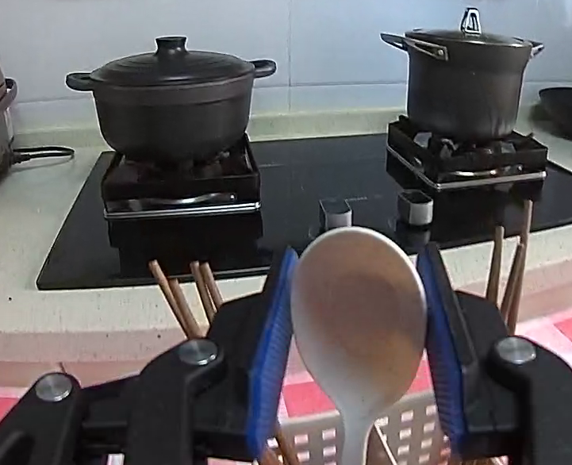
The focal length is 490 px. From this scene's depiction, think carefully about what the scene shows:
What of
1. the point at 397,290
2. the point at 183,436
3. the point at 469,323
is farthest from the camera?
the point at 397,290

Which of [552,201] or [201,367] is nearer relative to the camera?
[201,367]

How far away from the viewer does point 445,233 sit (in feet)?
1.888

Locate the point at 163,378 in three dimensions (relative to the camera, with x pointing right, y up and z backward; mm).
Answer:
(-21, -25, -80)

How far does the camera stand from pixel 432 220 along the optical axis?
610 mm

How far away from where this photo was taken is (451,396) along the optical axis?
79 millimetres

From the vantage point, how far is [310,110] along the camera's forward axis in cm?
99.8

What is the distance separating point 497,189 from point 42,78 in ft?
2.852

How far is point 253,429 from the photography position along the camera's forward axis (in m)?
0.076

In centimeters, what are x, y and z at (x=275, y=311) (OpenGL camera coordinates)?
(-0.2, -1.7, -10.3)

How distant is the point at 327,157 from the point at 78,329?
0.533 metres

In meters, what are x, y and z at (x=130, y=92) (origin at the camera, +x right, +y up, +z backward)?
(-0.196, 0.164, -0.566)

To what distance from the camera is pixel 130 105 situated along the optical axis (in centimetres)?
57.7

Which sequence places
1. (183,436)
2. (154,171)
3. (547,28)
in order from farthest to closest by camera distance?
(547,28) > (154,171) > (183,436)

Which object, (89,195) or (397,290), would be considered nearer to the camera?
(397,290)

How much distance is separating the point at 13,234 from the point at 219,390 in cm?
61.9

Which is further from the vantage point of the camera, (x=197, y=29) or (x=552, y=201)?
(x=197, y=29)

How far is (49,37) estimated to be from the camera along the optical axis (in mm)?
835

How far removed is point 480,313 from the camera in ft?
0.307

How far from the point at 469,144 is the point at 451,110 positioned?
2.49 inches

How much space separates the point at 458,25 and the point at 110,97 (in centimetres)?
77.3

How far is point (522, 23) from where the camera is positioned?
984 millimetres

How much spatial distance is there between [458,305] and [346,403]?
0.140ft
